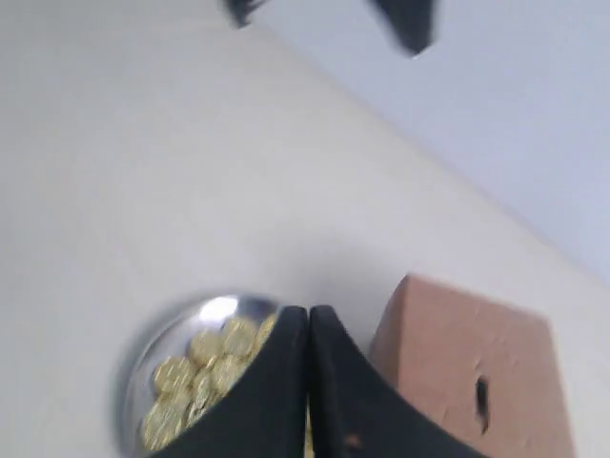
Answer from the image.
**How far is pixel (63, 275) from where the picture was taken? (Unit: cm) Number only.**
48.4

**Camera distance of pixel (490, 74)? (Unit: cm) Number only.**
67.5

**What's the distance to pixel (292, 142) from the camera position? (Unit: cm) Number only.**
74.0

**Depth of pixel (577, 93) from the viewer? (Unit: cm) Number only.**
59.8

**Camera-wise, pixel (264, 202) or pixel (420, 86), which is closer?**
pixel (264, 202)

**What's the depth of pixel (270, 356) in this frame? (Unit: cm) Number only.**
9.0

